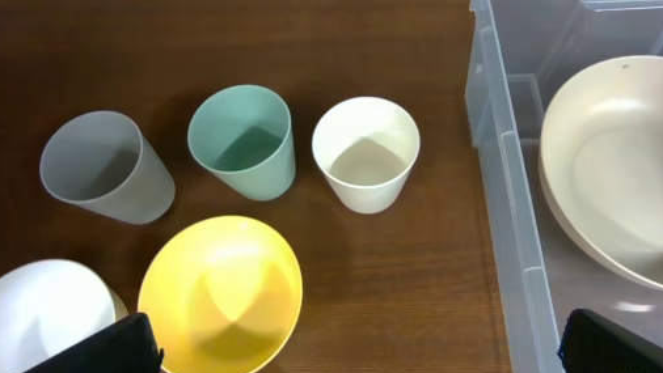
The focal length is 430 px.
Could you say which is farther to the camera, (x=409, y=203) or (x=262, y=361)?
(x=409, y=203)

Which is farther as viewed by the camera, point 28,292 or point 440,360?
point 28,292

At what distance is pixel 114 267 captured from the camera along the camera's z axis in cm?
38.1

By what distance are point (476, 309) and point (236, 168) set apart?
0.240 m

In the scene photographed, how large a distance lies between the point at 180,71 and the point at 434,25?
27.6cm

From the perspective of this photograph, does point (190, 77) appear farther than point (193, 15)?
No

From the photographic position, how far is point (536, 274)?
7.88 inches

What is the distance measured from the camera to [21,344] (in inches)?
13.91

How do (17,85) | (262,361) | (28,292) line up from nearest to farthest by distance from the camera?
(262,361) → (28,292) → (17,85)

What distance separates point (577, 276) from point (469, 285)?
3.49 inches

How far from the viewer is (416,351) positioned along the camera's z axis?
0.326 metres

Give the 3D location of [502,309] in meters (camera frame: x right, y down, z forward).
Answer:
(0.137, 0.099, 0.331)

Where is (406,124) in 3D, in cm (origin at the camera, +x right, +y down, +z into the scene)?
(5.7, -4.7, 31.8)

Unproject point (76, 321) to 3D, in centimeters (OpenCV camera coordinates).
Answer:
(-20.6, 11.0, 36.1)

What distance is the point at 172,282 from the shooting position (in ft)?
1.116

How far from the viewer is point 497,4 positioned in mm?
322

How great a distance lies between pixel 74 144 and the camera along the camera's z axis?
34.5cm

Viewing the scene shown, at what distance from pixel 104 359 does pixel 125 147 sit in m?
0.322

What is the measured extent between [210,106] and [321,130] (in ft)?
0.296

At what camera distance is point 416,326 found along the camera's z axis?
333mm

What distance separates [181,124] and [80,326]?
0.198m

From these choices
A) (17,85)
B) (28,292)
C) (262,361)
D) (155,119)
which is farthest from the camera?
(17,85)

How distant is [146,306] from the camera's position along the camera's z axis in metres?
0.317
